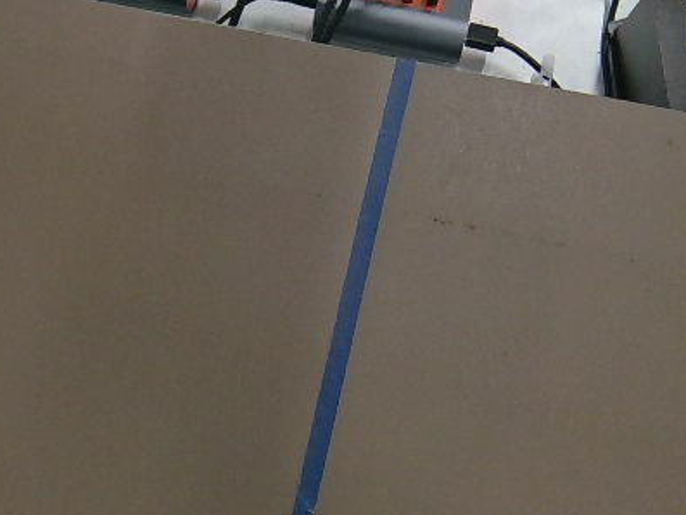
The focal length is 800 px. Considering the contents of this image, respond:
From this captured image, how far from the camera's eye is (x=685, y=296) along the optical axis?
386 mm

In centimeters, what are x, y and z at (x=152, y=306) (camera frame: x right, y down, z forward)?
(-9.2, 2.4, 38.4)

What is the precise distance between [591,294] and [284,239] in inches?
5.88

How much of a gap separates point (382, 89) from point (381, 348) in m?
0.130

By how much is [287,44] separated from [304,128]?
0.046 m

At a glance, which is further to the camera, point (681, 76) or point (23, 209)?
point (681, 76)

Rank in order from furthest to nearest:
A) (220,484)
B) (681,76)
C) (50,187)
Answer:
(681,76) → (50,187) → (220,484)

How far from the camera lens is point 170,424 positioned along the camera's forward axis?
0.374 metres

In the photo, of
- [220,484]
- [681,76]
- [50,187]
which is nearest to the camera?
[220,484]

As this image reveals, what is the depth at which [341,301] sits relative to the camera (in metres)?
0.385

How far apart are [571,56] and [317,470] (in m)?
0.309

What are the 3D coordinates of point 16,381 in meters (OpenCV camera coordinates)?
(-0.156, 0.059, 0.377)

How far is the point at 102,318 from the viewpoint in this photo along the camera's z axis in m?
0.383

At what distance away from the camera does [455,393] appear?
37.7 centimetres

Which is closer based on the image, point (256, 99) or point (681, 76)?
point (256, 99)

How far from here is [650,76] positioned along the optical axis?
45.9 cm

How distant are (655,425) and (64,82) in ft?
1.093

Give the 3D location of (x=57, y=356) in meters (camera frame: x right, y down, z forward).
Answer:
(-0.137, 0.048, 0.379)

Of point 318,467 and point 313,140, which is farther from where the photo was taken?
point 313,140

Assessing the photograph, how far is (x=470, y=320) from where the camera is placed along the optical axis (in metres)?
0.383

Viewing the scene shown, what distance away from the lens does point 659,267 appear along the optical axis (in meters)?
0.388

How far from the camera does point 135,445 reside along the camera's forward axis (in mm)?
372

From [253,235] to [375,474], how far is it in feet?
0.416
